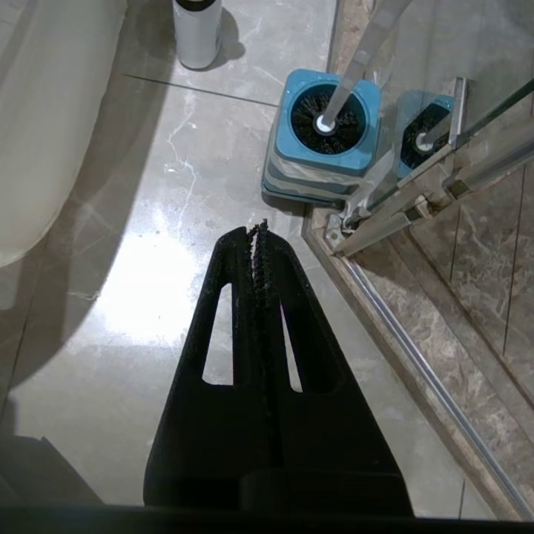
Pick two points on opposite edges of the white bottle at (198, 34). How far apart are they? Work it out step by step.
Physical span ~ 5.8 cm
Endpoints: (175, 34), (219, 34)
Span in the image = 219 - 175 = 44 px
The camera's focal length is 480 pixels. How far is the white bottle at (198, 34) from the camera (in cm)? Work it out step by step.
Depth = focal length * physical span / span in the image = 480 * 5.8 / 44 = 63.3 cm
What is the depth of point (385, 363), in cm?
63.3
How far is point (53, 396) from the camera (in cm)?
62.3
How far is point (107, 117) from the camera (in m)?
0.67
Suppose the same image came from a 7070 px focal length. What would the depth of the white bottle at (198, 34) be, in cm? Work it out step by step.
Depth = focal length * physical span / span in the image = 7070 * 5.8 / 44 = 932.0 cm
